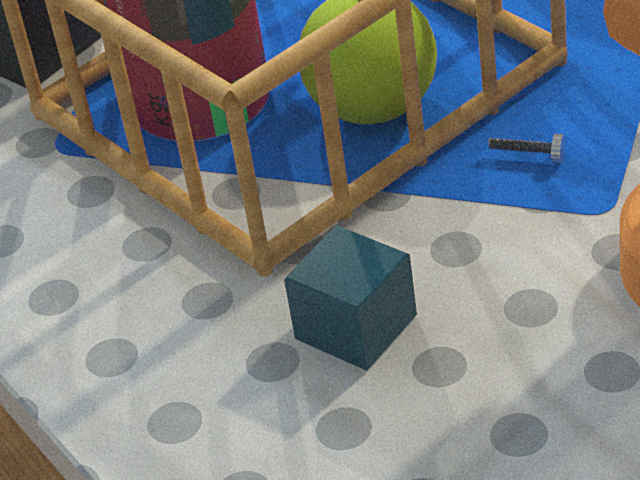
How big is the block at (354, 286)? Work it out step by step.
True size ≈ 5.5 cm
Edges: (325, 352), (375, 240)
Apparent size = √((375 - 325)² + (352 - 240)²) = 123 px
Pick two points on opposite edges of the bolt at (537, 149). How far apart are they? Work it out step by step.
True size ≈ 3.7 cm
Edges: (489, 149), (564, 149)
Apparent size = 564 - 489 = 75 px
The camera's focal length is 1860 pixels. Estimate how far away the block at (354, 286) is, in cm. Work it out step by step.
Depth = focal length × true size / apparent size = 1860 × 5.5 / 123 = 83.2 cm
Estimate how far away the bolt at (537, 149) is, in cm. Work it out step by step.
Depth = focal length × true size / apparent size = 1860 × 3.7 / 75 = 91.8 cm
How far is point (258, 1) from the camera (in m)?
1.03
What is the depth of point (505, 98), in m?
0.93
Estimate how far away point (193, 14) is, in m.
0.89
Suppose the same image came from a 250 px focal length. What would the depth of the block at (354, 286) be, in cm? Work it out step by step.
Depth = focal length × true size / apparent size = 250 × 5.5 / 123 = 11.2 cm
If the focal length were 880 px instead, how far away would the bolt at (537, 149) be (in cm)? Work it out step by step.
Depth = focal length × true size / apparent size = 880 × 3.7 / 75 = 43.4 cm
